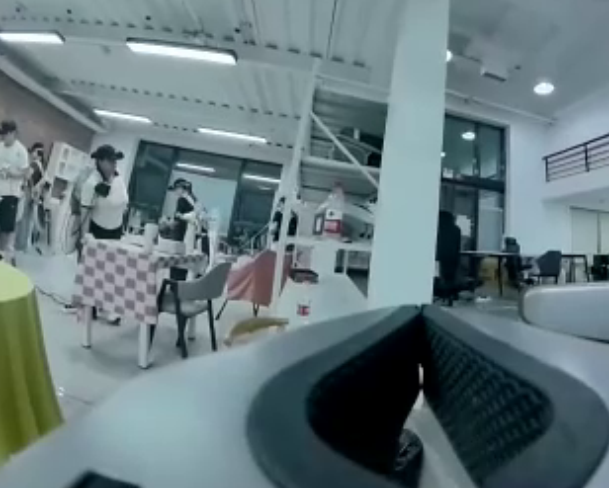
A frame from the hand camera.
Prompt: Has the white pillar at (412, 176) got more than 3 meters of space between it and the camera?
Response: No

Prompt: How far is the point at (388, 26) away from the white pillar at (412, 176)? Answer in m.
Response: 1.80 meters

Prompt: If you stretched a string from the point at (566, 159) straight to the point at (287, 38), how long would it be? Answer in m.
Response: 7.34 meters

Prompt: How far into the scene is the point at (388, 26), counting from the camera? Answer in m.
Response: 2.11 meters

